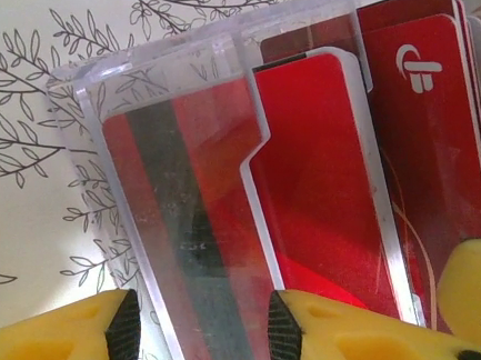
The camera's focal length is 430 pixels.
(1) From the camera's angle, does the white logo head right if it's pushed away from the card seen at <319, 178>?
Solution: yes
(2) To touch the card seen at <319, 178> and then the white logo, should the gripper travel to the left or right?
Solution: right
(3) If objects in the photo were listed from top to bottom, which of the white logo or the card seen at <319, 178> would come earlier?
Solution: the white logo
